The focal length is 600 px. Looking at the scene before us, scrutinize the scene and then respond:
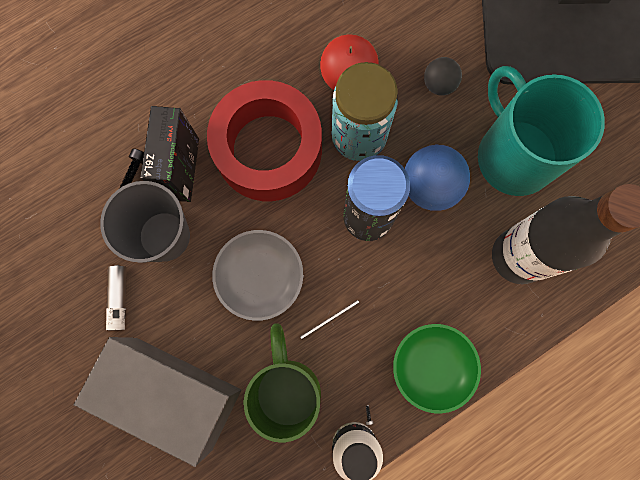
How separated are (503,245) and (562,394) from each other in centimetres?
78.3

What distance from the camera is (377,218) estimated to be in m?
0.516

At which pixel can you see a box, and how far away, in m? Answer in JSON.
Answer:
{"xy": [158, 398], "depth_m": 0.528}

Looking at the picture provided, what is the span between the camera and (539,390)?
1.235 m

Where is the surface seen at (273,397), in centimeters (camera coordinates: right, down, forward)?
(-4.7, 15.8, 60.3)

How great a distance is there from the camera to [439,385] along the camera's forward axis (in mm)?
604

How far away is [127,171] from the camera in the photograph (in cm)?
63.9

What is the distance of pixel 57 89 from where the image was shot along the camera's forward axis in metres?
0.666

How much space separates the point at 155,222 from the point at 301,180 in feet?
0.533

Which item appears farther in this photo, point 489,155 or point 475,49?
point 475,49

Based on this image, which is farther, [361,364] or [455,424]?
[455,424]

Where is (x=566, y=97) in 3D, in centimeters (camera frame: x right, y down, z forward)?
(23.4, -13.5, 57.0)

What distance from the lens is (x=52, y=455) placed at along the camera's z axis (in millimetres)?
600

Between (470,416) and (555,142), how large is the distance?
0.753 m

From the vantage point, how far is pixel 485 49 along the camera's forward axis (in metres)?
0.665

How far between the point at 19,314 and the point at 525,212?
1.774 feet

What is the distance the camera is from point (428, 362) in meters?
0.608

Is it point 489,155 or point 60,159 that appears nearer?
point 489,155

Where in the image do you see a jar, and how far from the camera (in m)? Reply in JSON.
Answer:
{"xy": [363, 110], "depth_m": 0.532}
